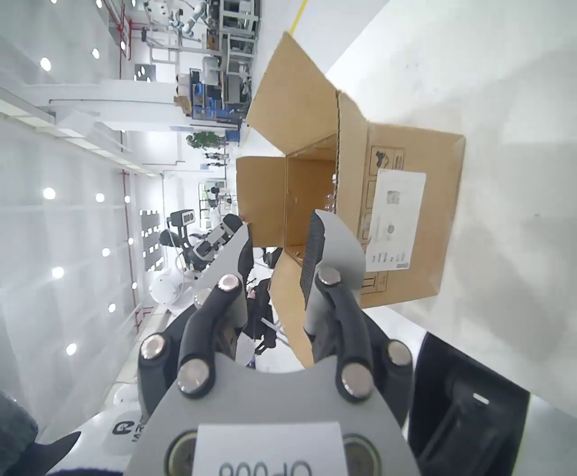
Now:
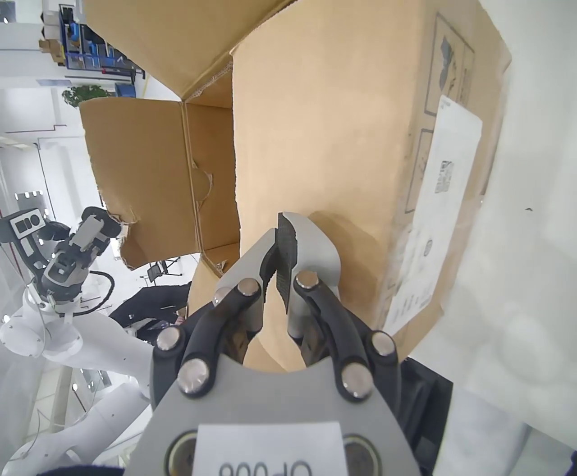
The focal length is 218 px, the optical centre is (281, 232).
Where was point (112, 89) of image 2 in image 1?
[223, 134]
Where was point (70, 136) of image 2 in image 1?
[186, 170]
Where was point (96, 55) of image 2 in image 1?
[214, 108]
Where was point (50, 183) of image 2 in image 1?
[167, 205]
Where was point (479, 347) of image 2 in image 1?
[505, 333]
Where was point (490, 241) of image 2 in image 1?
[506, 242]
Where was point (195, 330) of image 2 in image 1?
on the gripper
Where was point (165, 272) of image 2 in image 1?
hidden
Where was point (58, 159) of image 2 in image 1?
[175, 187]
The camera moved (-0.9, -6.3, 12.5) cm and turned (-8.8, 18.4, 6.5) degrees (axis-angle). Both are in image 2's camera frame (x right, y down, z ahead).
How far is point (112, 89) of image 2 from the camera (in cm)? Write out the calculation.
Same point in image 1: (223, 134)
Lens distortion: too large to triangulate
Depth by eye ≈ 449.2 cm
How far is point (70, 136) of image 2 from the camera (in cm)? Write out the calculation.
Same point in image 1: (186, 170)
Lens distortion: too large to triangulate
Depth by eye ≈ 505.4 cm
